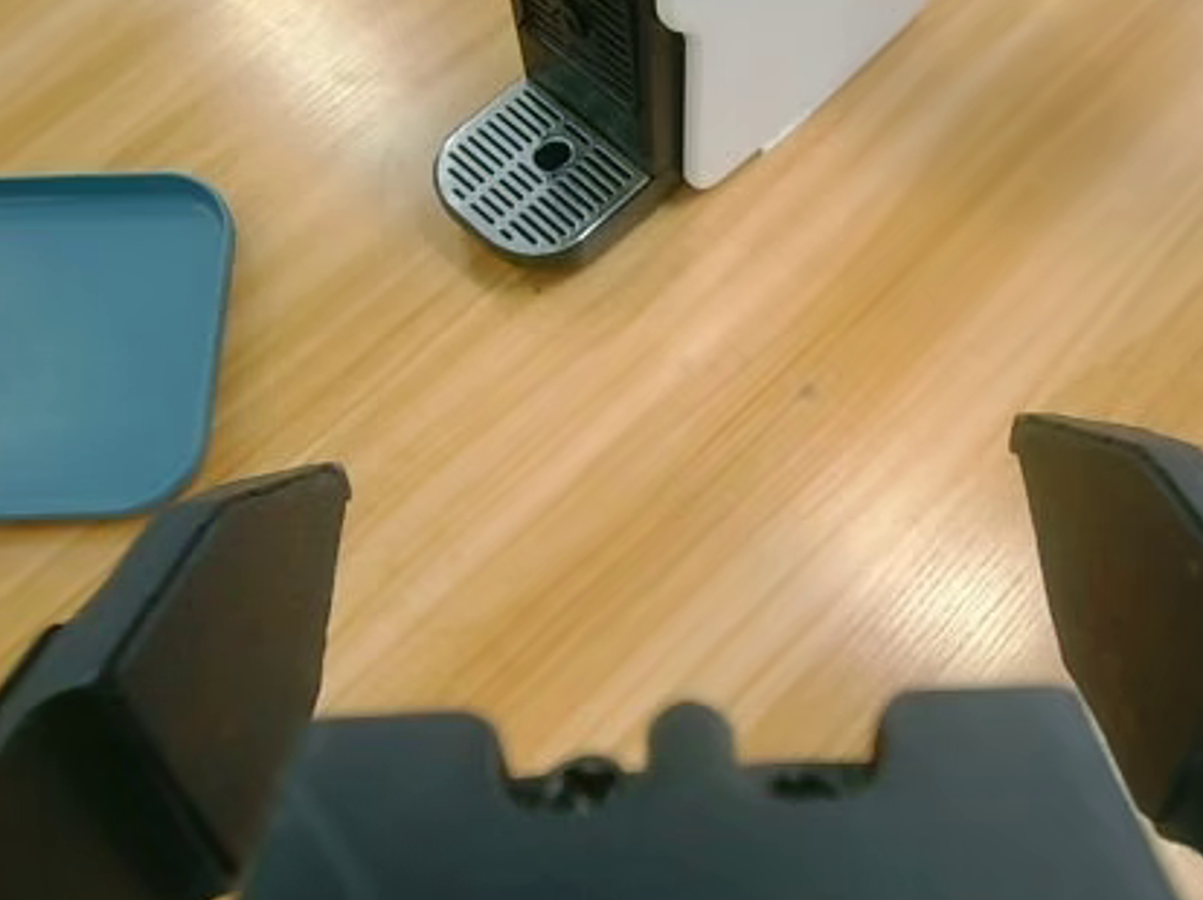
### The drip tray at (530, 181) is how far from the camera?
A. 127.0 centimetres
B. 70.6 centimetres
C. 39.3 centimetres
C

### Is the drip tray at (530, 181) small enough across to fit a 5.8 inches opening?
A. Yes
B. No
A

